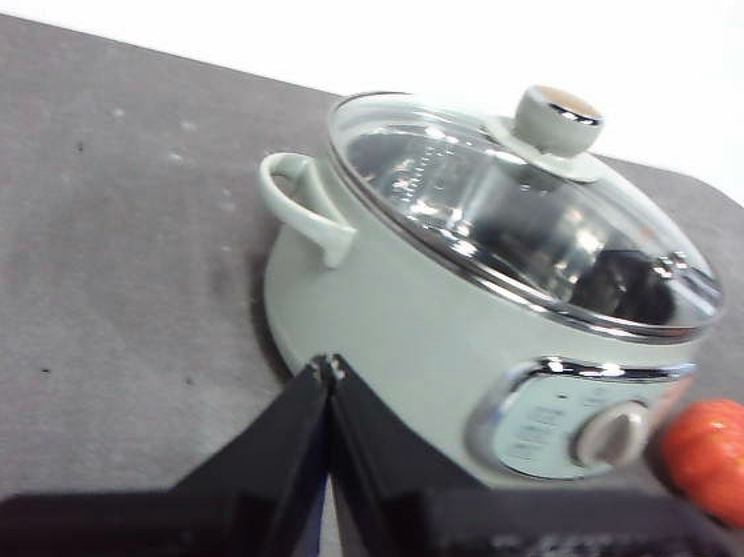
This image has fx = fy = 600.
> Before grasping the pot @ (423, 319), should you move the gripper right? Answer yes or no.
yes
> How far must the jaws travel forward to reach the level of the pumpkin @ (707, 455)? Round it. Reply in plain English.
Counting only the direction the gripper points, the pumpkin @ (707, 455) is ahead of the jaw tips by 8 in.
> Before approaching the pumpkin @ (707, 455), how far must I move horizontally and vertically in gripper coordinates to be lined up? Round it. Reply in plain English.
Aligning the claw with the pumpkin @ (707, 455) in the gripper's frame takes 9 in right and 7 in down.
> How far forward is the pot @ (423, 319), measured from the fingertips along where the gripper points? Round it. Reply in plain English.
The remaining forward travel before the fingers are even with the pot @ (423, 319) is 5 in.
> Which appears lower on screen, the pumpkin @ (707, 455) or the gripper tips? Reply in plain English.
In the 2D image, the pumpkin @ (707, 455) appears lower than the gripper tips.
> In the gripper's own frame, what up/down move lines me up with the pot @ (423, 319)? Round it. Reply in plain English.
In the gripper frame, the vertical correction needed to align with the pot @ (423, 319) is 2 in down.
